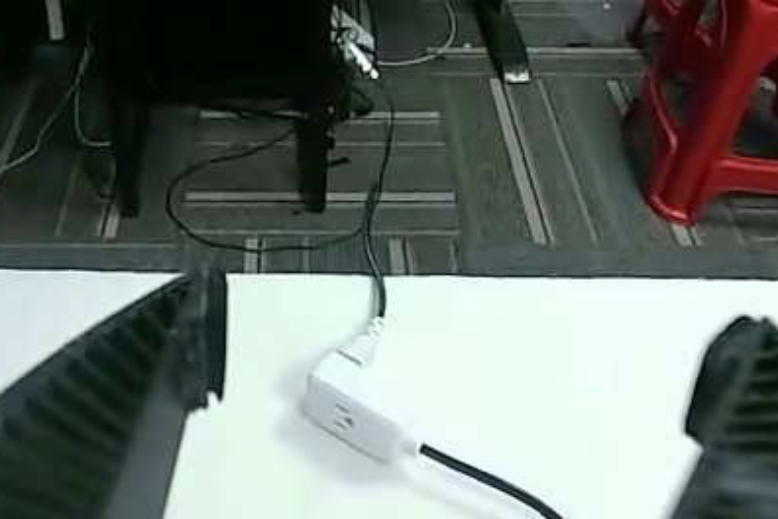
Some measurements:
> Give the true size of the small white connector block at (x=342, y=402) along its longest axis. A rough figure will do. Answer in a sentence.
The true length of the small white connector block at (x=342, y=402), not its pixel size, is 53 millimeters.
